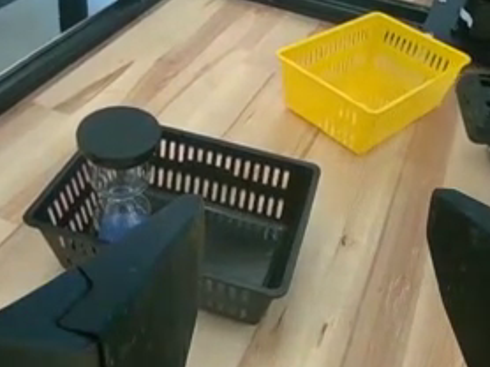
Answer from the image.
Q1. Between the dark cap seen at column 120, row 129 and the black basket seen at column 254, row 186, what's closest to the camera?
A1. dark cap

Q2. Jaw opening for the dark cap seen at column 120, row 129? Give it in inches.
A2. 1.7

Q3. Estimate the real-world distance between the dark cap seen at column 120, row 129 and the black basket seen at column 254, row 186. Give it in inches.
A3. 4.6

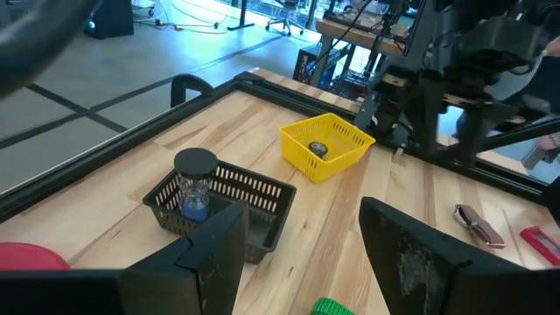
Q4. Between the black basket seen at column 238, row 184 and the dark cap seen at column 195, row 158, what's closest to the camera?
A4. dark cap

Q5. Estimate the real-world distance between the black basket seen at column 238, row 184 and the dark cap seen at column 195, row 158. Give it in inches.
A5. 3.9

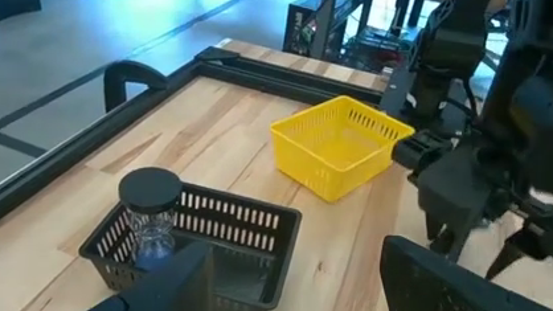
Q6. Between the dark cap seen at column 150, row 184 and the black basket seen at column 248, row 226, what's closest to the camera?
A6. dark cap

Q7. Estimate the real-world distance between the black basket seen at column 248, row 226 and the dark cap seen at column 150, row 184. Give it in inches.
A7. 4.5

